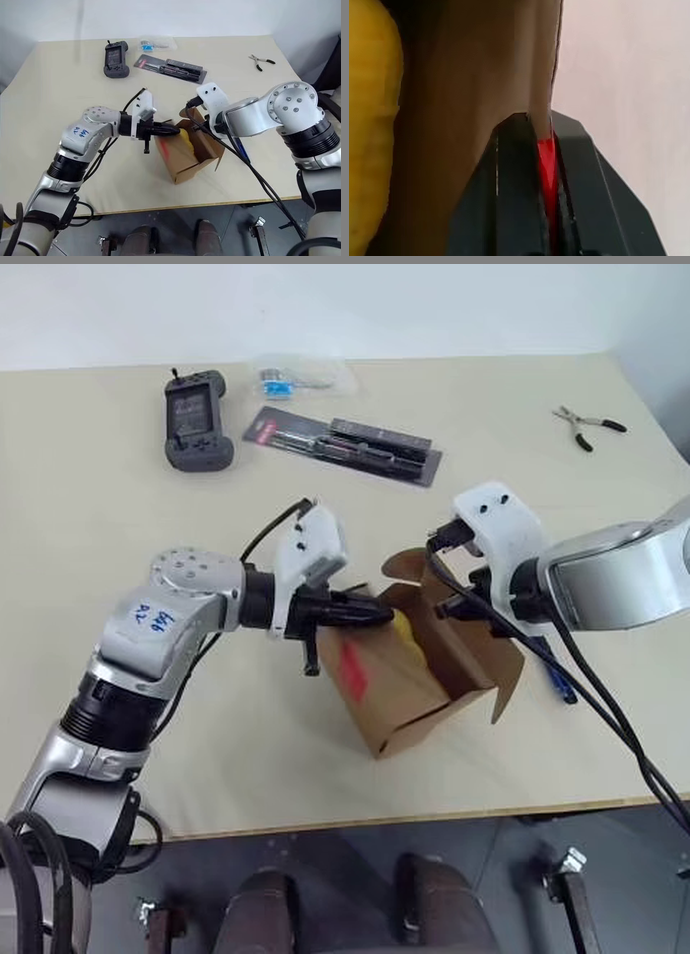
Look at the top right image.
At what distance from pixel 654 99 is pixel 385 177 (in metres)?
0.118

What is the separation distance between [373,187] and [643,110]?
11.7 cm

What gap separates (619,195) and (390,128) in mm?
69

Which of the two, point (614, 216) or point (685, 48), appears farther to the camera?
point (685, 48)

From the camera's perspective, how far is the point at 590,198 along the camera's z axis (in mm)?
64

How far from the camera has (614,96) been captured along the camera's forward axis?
0.571ft

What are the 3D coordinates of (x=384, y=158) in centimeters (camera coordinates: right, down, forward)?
(-3.7, 0.8, 11.0)

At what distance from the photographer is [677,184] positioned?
0.180 m

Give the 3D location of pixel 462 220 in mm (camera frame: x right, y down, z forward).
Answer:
(-9, 14, 62)

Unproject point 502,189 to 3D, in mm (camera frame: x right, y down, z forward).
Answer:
(-3, 10, 65)

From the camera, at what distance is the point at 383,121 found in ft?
0.350

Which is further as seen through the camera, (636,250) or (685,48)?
(685,48)

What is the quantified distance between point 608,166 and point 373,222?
71 millimetres

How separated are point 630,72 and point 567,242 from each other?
0.126 metres

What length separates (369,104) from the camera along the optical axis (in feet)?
0.332

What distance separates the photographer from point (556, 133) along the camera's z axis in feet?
0.243

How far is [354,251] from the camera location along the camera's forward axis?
0.354 feet

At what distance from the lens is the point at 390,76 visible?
4.14 inches

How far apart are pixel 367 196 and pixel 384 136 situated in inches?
0.64

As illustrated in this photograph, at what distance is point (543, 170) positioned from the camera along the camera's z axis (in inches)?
2.74
